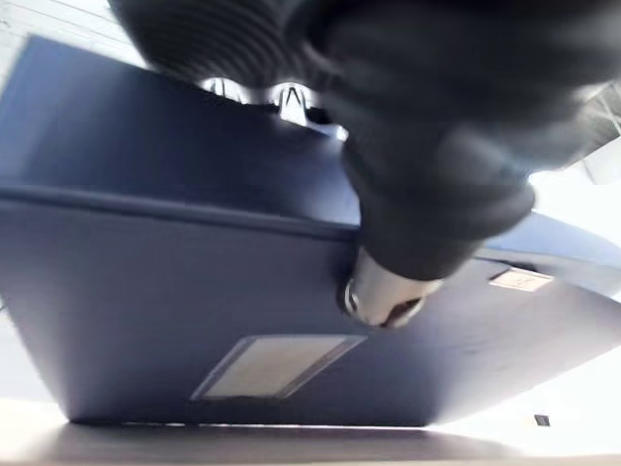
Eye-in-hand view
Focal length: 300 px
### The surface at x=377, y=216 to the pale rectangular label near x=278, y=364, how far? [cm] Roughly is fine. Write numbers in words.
nine centimetres

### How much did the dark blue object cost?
Can't tell from the photo.

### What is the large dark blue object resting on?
It is resting on a pale, flat surface.

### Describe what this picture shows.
A close-up, tilted view shows a dark blue box-like object with pale rectangular labels standing on a light surface, with a blurry black gripper part with a metallic tip in front of it.

